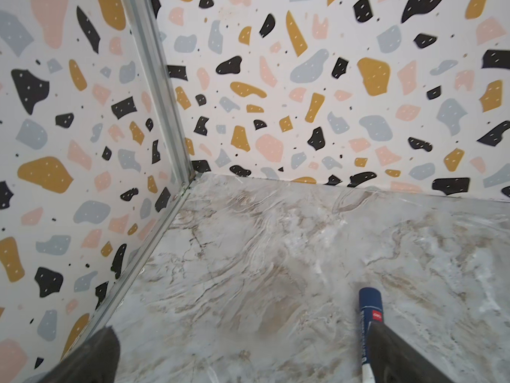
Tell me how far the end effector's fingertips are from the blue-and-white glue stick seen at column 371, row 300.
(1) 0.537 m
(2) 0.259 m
(2)
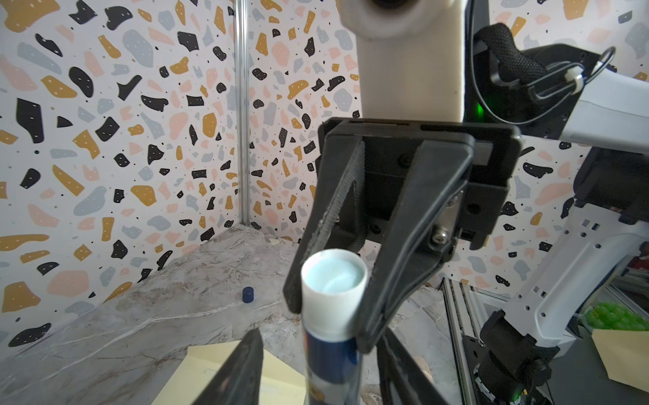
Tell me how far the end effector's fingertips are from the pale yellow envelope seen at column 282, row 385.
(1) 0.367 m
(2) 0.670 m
(1)
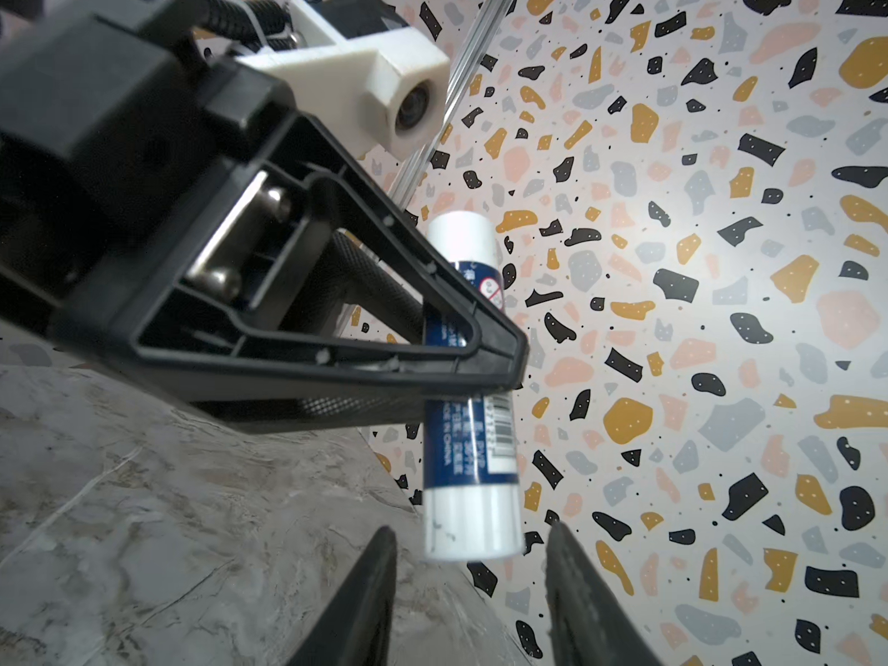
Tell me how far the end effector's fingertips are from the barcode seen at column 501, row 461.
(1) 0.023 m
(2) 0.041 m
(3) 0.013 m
(1)
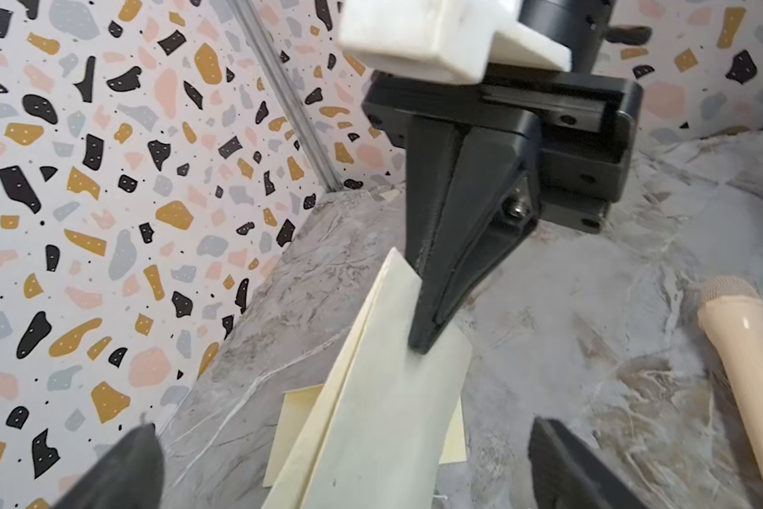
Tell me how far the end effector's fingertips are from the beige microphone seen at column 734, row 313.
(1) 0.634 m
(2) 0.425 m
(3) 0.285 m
(2)
